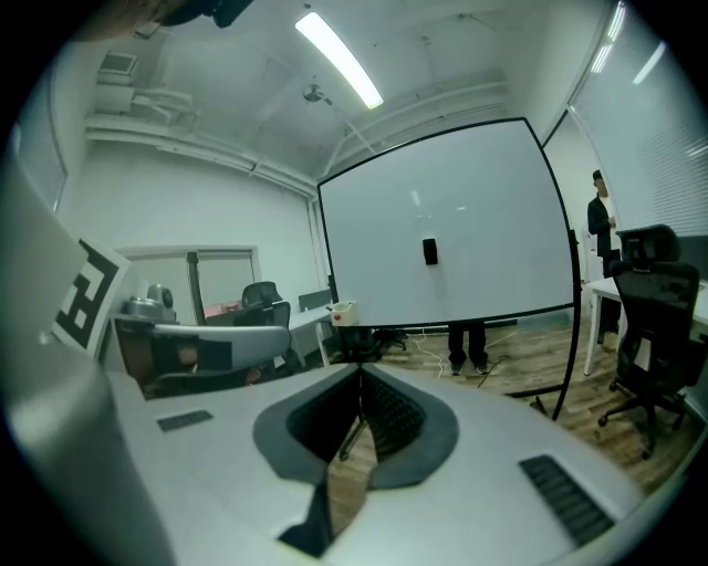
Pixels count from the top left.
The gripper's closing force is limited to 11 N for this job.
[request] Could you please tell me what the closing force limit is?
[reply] The closing force limit is 11 N.
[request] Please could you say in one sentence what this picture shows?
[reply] It shows a fisheye view from a gripper of an office room with a big whiteboard, chairs, desks and people.
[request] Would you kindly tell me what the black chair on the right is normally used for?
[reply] It is normally used for sitting on, such as when working at a desk.
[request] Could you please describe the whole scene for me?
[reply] The view is a wide, round-edged look into an office-like room with a wood-look floor, white walls and pipes along the ceiling. A large whiteboard on a stand fills the middle, with someone's legs visible below it and another person standing at the right. Desks and dark office chairs are on both sides, and part of a pale gripper is in the foreground.
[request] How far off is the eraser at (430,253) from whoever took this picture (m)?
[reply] 0.66
